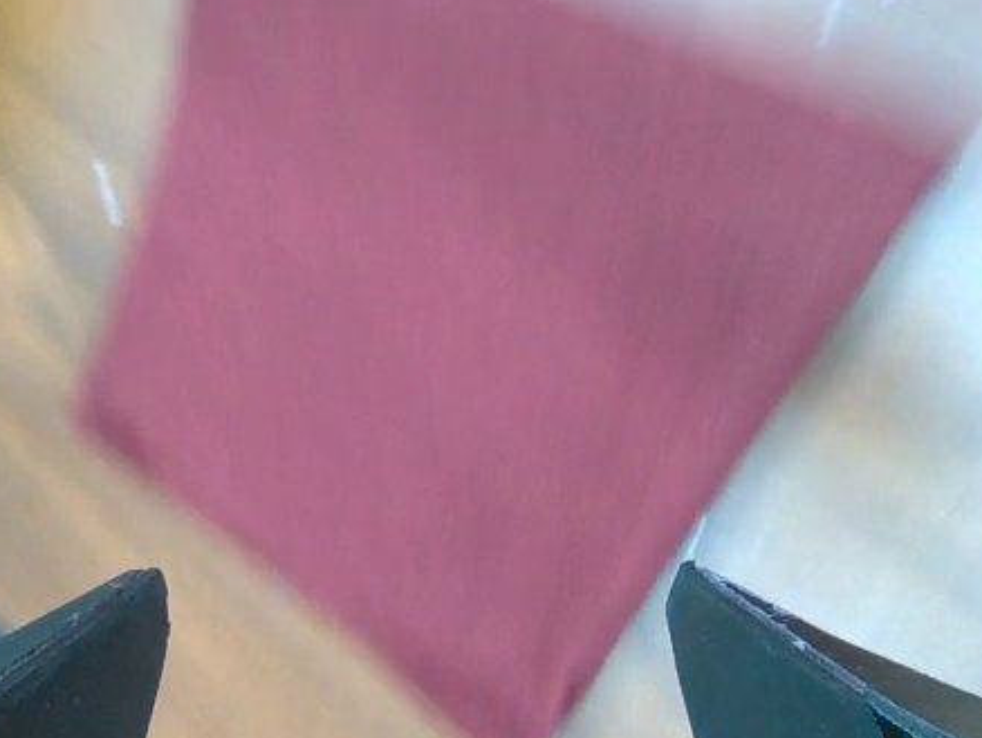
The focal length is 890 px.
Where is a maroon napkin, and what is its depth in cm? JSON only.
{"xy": [487, 265], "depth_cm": 30.0}
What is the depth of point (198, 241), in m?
0.35
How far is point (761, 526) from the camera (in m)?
0.28
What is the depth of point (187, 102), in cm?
33.9
